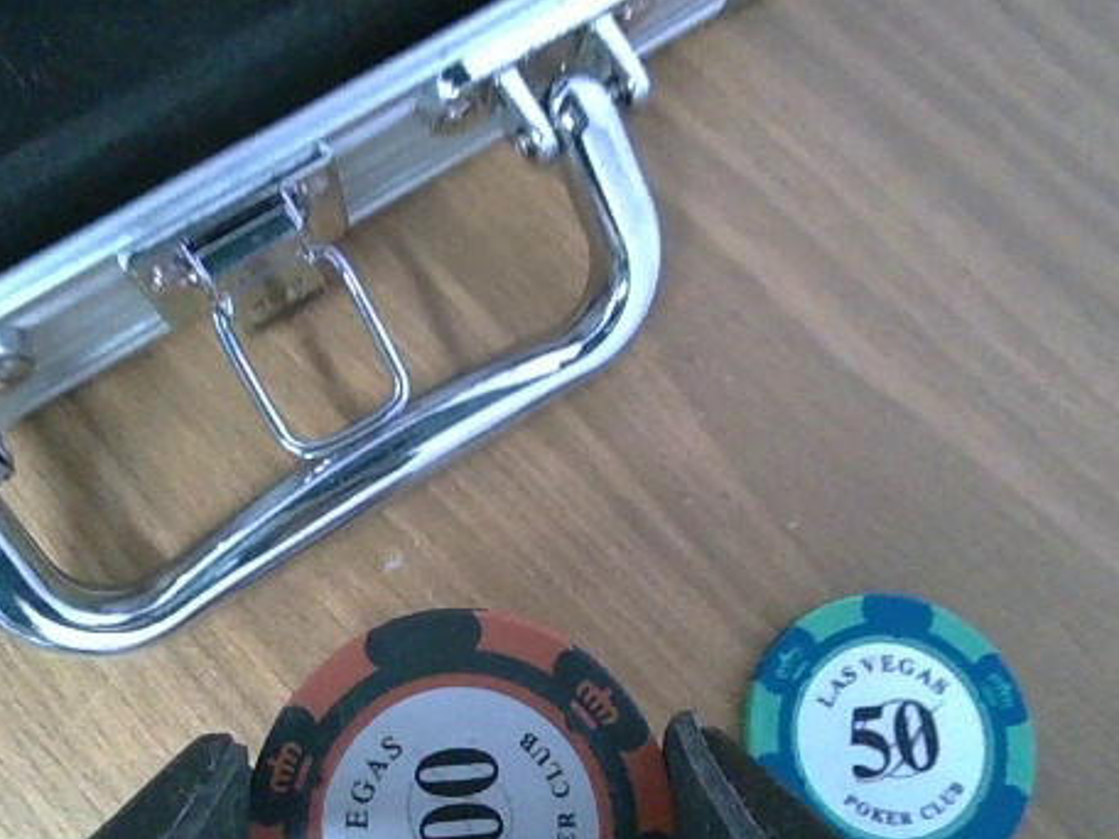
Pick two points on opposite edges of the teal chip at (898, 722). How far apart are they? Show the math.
True size ≈ 4.1 cm
Opposite edges: (790, 625), (1018, 831)
Size in pixels = √((1018 - 790)² + (831 - 625)²) = 307 px
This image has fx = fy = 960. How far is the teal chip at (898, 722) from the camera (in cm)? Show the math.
Depth = focal length · true size / size in pixels = 960 · 4.1 / 307 = 12.8 cm
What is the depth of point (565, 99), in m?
0.124
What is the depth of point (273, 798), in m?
0.088
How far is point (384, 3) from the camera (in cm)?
11.4
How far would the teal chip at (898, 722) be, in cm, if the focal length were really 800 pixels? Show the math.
Depth = focal length · true size / size in pixels = 800 · 4.1 / 307 = 10.7 cm
